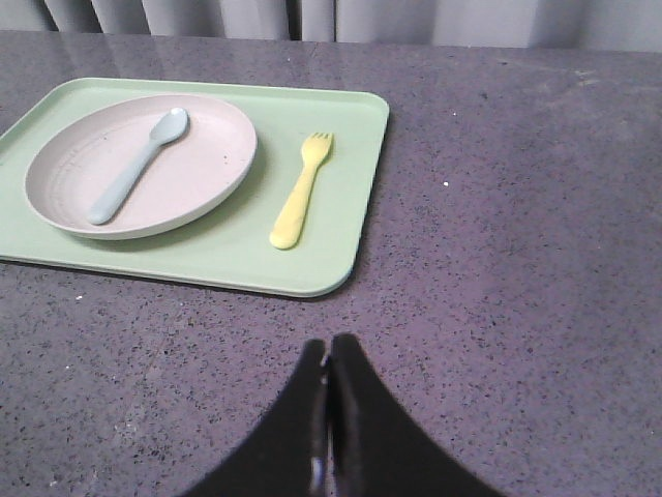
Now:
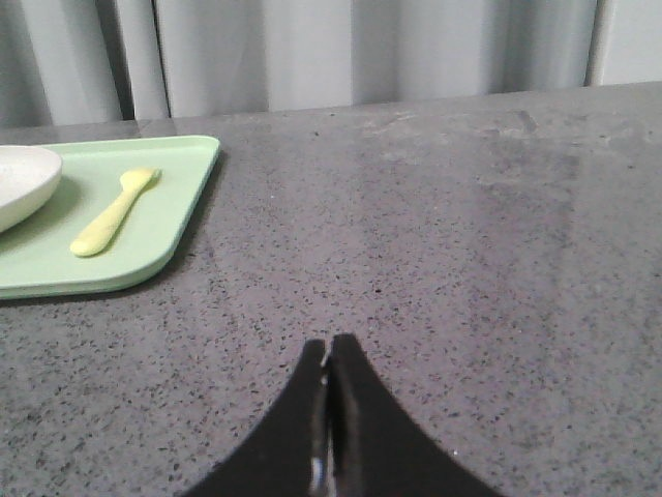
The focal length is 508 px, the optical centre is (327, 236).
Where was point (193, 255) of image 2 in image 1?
[367, 263]
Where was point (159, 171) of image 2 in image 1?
[333, 138]
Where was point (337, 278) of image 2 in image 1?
[493, 324]
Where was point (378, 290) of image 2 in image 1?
[529, 349]
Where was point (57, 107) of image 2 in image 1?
[231, 18]
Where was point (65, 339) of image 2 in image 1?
[276, 339]
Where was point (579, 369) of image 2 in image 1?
out of view
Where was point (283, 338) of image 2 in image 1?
[444, 385]
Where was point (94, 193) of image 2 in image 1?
[277, 158]
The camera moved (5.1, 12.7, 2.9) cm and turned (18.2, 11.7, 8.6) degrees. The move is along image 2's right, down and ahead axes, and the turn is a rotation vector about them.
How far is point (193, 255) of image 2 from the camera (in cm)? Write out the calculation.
In image 1: (367, 263)
Lens distortion: small
Without the rotation = (367, 263) rotated by (-18.2, -11.7, -8.6) degrees = (278, 435)
Parallax in y = 435 - 255 = 180 px
Pixels from centre = 435 - 236 = 199 px
Depth = (focal length × move down - pixels from centre × move ahead) / parallax = (508 × 12.7 - 199 × 2.9) / 180 = (6451.6 - 577.1) / 180 = 5874.5 / 180 = 32.6 cm
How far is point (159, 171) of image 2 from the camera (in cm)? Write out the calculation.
In image 1: (333, 138)
Lens distortion: small
Without the rotation = (333, 138) rotated by (-18.2, -11.7, -8.6) degrees = (225, 309)
Parallax in y = 309 - 171 = 138 px
Pixels from centre = 309 - 236 = 73 px
Depth = (focal length × move down - pixels from centre × move ahead) / parallax = (508 × 12.7 - 73 × 2.9) / 138 = (6451.6 - 211.7) / 138 = 6239.9 / 138 = 45.2 cm
